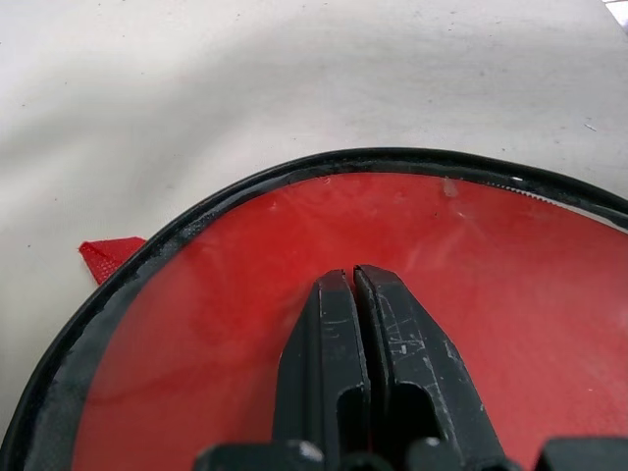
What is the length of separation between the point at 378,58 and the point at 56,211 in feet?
0.519

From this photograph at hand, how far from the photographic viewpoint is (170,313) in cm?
10.8

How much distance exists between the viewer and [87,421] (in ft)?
0.305

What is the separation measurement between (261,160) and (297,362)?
0.349 feet

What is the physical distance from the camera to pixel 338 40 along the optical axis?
0.202 meters

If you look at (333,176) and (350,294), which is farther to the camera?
(333,176)

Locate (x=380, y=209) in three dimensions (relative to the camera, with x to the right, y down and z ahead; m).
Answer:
(0.022, -0.009, 0.129)

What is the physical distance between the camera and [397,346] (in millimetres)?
66

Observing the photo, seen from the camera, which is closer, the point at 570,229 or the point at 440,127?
the point at 570,229

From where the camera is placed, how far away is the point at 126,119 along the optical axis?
170mm

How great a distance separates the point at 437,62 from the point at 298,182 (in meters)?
0.106

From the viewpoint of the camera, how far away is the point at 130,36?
0.691ft

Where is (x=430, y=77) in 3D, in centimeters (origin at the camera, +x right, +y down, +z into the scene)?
(5.5, -7.6, 18.2)

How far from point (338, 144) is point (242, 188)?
0.160ft

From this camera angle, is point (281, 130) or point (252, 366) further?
point (281, 130)

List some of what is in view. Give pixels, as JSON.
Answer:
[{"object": "clear window", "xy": [509, 286]}]

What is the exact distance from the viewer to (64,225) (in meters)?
0.141

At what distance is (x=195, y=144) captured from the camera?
0.530ft
